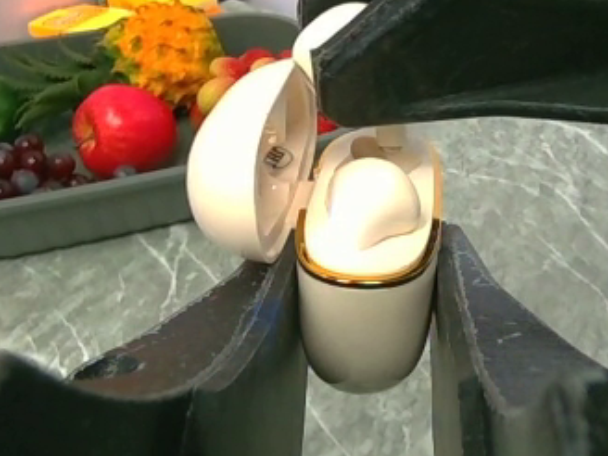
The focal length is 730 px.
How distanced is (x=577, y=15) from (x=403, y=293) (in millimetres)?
51

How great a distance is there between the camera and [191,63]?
0.654 m

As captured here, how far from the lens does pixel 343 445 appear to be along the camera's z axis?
438mm

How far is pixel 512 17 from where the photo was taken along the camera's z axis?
0.349 feet

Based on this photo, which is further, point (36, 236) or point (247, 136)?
point (36, 236)

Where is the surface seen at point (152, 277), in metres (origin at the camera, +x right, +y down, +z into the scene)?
(-0.107, 0.034, 0.549)

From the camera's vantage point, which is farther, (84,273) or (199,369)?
(84,273)

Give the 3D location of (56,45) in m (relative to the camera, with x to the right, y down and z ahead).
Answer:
(-0.226, -0.169, 0.690)

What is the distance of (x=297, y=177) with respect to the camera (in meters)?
0.122

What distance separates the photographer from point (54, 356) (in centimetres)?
49.6

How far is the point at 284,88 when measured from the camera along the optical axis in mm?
115

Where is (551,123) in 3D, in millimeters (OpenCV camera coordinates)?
(249, -105, 701)

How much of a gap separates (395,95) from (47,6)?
763 mm

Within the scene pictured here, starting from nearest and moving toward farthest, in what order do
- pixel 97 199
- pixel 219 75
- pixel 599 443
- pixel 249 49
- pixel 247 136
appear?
pixel 599 443, pixel 247 136, pixel 97 199, pixel 219 75, pixel 249 49

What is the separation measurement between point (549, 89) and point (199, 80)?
0.577 metres

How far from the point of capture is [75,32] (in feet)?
2.282

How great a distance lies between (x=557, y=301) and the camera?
0.519 metres

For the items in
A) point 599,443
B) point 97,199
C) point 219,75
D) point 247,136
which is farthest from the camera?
point 219,75

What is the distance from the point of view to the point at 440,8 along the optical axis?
0.343 ft

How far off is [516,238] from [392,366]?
48.2cm

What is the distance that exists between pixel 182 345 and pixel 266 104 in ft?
0.126

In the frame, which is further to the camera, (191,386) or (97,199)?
(97,199)

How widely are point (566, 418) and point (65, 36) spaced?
721mm
